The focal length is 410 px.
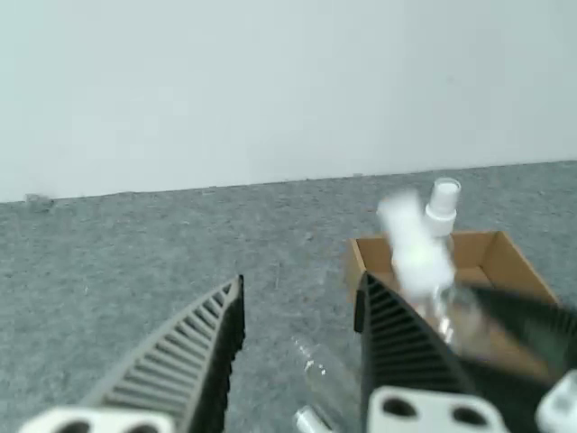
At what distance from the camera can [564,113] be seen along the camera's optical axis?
518 millimetres

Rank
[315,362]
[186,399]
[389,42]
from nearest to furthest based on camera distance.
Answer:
[186,399]
[315,362]
[389,42]

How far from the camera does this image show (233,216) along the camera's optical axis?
0.434 m

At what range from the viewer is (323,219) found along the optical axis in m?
0.434

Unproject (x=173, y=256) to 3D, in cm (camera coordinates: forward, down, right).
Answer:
(39.2, 3.5, -11.0)

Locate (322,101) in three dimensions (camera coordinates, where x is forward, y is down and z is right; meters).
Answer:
(0.467, -0.136, 0.040)

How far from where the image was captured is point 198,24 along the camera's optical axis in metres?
0.398

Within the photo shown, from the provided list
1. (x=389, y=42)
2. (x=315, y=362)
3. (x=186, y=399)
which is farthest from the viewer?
(x=389, y=42)

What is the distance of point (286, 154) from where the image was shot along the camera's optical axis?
506 millimetres

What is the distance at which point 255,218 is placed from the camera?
433 millimetres

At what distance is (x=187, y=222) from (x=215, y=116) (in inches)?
4.97

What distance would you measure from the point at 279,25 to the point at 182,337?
1.260ft

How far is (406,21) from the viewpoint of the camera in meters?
0.421

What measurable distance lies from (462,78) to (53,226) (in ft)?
1.565

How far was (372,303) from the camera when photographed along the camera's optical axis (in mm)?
111

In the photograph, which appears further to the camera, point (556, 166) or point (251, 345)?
point (556, 166)

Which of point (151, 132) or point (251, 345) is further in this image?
point (151, 132)

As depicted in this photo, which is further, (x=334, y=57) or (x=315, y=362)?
(x=334, y=57)

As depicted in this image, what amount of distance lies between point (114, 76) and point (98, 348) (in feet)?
0.877

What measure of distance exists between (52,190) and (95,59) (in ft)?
0.579

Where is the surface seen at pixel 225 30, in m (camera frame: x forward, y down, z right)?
(0.405, -0.188, -0.061)

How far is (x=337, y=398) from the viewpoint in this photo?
0.291 meters

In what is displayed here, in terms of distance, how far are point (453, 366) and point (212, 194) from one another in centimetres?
39.9
